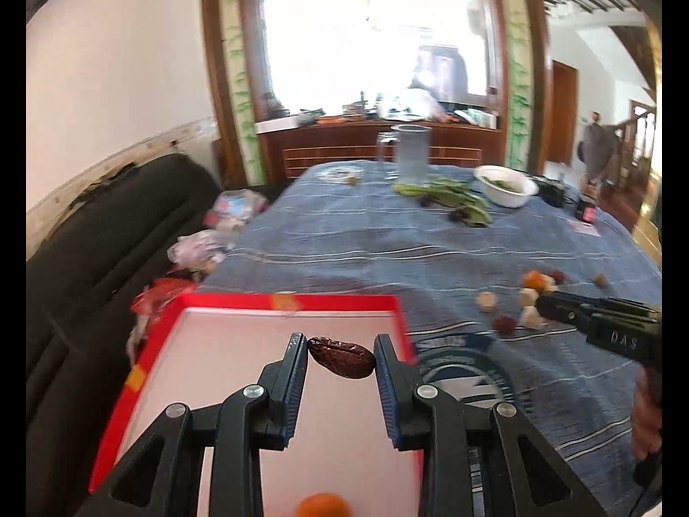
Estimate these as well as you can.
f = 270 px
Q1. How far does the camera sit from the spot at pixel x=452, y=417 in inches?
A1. about 2.4 in

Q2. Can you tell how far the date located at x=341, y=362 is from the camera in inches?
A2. about 4.3 in

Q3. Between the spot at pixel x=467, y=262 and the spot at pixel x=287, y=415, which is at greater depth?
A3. the spot at pixel x=467, y=262

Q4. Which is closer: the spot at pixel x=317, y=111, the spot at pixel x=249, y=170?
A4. the spot at pixel x=317, y=111

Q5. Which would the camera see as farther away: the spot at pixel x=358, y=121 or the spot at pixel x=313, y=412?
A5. the spot at pixel x=358, y=121

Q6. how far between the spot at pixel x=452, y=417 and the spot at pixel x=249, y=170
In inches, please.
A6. about 65.2 in

